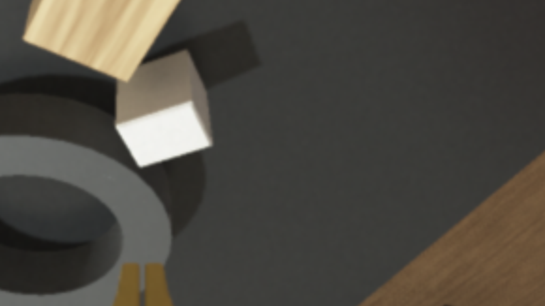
[request] Tell me if point <534, 179> is nearer to the camera than 270 centimetres. (yes/no)
[reply] yes
[request] Say the depth of point <264, 55>. (Unit: centimeters) Use a full sentence.
[reply] Point <264, 55> is at a depth of 25.1 centimetres.
[request] Looking at this photo, what's the depth of point <485, 136> in centimeters? Use a full sentence.
[reply] The range from the camera to point <485, 136> is 29.6 centimetres.
[request] How far away from the viewer does point <145, 254> sit in centimeters? Use a full sentence.
[reply] From the lens, point <145, 254> is about 28.2 centimetres away.
[request] Distance from point <485, 136> to point <264, 55> in centimeters? Use a full sentence.
[reply] The Euclidean distance from point <264, 55> to point <485, 136> measures 10.3 centimetres.
[request] What's the distance from my viewpoint to point <358, 196> in centimeters? Use a full sentence.
[reply] Point <358, 196> is at a depth of 31.2 centimetres.
